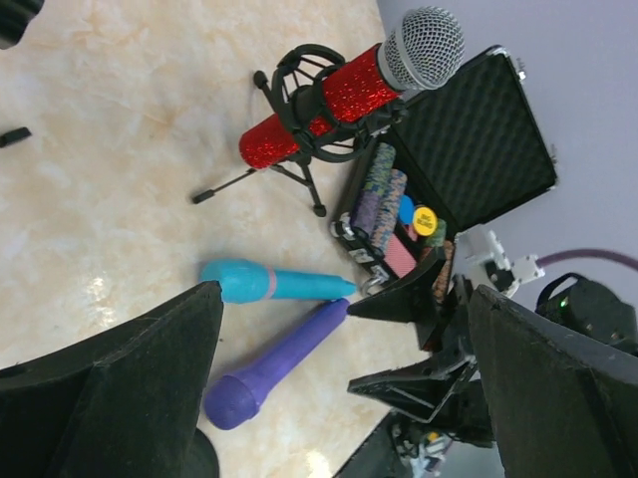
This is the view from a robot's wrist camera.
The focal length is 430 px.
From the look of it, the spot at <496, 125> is 0.693m from the camera.
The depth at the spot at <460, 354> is 0.336m.
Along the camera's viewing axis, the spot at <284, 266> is 0.527m out.
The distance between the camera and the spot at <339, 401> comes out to 0.562m.
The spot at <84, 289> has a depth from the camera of 0.356m.
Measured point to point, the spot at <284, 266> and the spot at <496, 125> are 0.433m apart.
